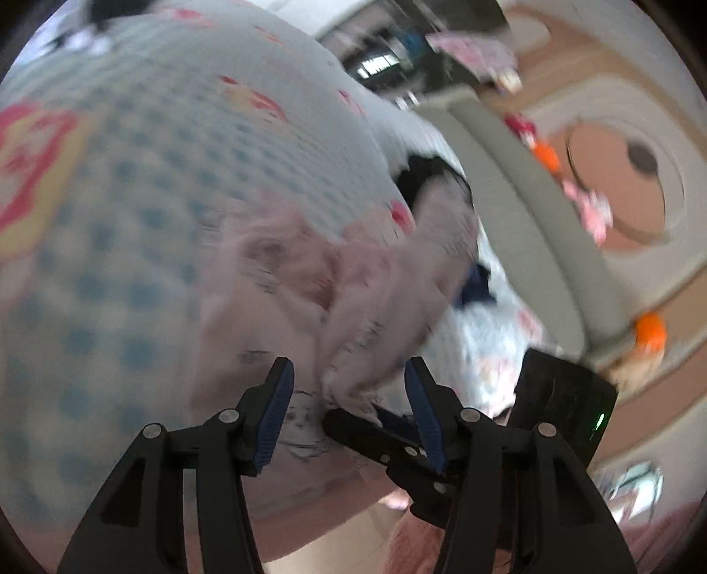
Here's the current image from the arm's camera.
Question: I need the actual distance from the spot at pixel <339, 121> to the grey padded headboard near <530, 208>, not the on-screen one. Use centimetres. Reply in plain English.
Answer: Between the spot at pixel <339, 121> and the grey padded headboard near <530, 208>, the distance is 86.3cm.

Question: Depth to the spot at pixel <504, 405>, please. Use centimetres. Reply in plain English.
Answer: Relative to the camera, the spot at pixel <504, 405> sits at a depth of 41.8cm.

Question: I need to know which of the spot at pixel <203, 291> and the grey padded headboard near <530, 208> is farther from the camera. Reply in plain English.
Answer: Comparing the spot at pixel <203, 291> with the grey padded headboard near <530, 208>, the object at greater depth is the grey padded headboard near <530, 208>.

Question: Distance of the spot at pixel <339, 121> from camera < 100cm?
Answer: yes

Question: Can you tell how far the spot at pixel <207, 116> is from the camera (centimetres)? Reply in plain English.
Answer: The range from the camera to the spot at pixel <207, 116> is 17.6cm.

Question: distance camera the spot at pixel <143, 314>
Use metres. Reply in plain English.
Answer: The camera sees the spot at pixel <143, 314> at a depth of 0.092m.

